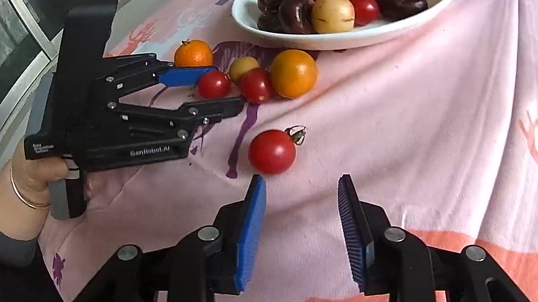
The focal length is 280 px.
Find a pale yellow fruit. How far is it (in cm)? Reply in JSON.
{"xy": [334, 12], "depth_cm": 21.7}
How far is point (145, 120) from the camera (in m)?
0.164
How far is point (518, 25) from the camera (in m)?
0.203
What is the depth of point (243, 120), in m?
0.224
